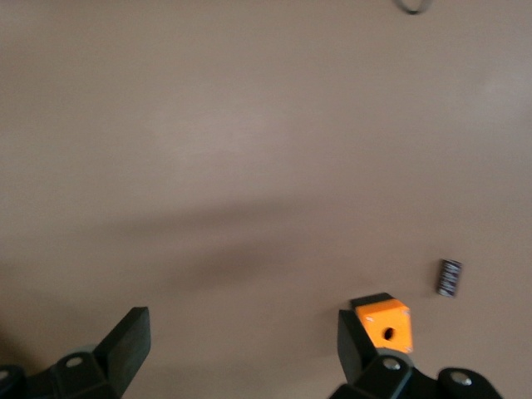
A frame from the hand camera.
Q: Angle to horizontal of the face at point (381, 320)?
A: 4°
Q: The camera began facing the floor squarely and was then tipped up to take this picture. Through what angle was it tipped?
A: 10°
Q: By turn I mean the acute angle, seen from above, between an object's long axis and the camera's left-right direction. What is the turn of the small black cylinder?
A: 71°
